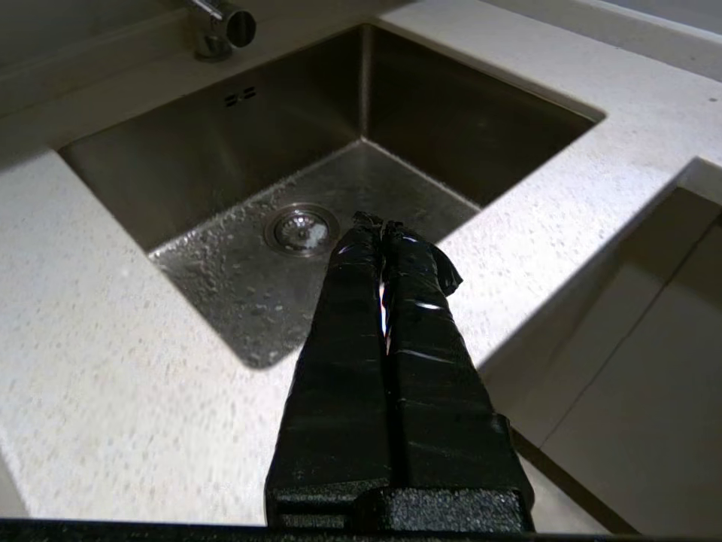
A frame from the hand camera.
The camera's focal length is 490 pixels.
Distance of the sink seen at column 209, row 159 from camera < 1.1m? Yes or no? yes
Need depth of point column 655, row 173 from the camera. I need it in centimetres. 51.4cm.
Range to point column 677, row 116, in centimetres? Maybe 58.5cm.
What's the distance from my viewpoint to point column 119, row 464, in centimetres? Estimated at 29.7cm.
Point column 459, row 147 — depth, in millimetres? 766mm, roughly.
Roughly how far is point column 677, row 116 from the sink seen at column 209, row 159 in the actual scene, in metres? Somewhere around 0.592m.
